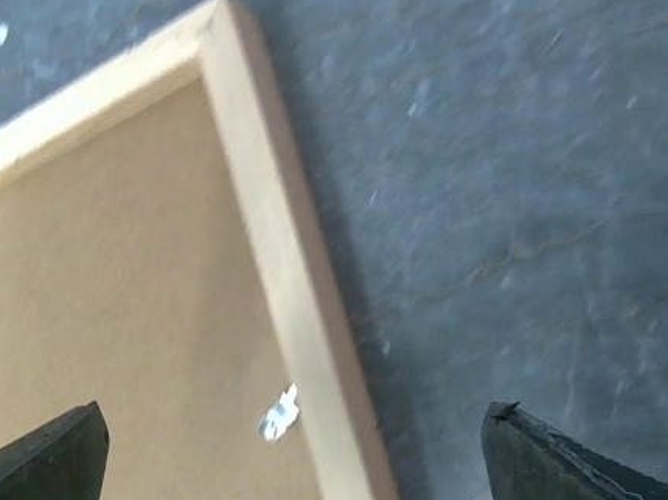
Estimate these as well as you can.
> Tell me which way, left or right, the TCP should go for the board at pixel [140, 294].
left
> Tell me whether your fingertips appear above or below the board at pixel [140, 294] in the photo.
below
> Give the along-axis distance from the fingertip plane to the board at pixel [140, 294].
3.0 in
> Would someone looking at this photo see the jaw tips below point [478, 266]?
yes
